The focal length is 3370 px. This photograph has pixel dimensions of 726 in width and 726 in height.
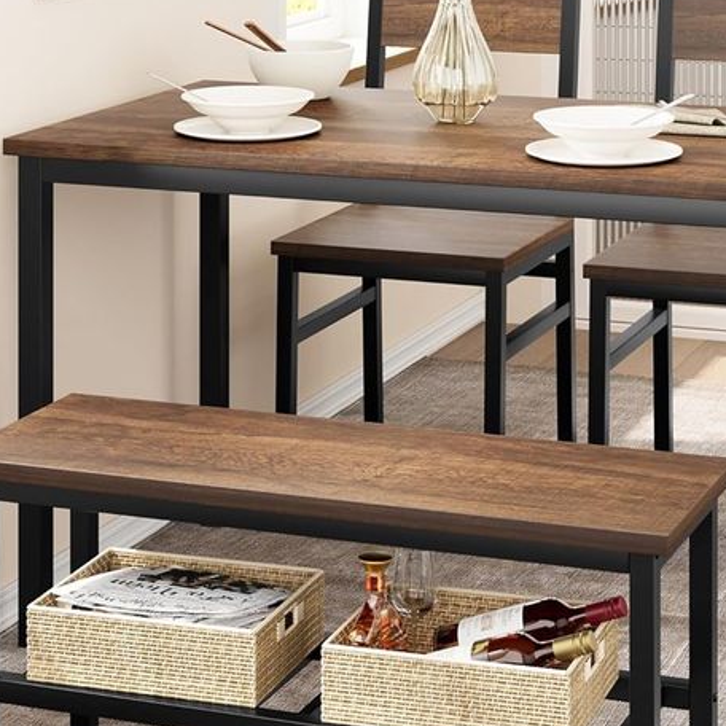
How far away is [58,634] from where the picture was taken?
440 centimetres

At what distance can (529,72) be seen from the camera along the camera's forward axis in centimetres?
875

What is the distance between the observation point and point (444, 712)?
4.12 metres

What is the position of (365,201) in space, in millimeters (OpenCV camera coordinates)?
(4, -239, 4997)

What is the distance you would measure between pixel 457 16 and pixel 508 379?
8.92ft

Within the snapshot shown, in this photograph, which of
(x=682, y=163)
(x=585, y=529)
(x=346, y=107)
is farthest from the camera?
(x=346, y=107)

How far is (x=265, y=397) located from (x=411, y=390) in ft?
2.94

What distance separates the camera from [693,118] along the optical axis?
5.29 meters

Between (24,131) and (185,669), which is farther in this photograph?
(24,131)

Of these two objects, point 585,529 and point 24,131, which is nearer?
point 585,529

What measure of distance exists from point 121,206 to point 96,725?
137cm

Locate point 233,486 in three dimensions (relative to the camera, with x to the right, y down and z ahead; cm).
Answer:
(-16, 15, 414)

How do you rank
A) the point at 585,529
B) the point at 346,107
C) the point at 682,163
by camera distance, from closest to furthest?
the point at 585,529
the point at 682,163
the point at 346,107

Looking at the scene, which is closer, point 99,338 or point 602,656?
point 602,656

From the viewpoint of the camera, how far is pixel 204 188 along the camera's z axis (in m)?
5.10

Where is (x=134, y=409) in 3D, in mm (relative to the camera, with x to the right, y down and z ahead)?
(-319, 66, 4719)

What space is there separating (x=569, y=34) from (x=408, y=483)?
2.61m

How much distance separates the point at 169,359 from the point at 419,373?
1840 mm

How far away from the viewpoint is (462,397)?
7.78 m

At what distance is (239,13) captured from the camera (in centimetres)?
663

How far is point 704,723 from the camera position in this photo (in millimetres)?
4327

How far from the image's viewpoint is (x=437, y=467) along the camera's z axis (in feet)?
14.0

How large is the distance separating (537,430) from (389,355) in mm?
772
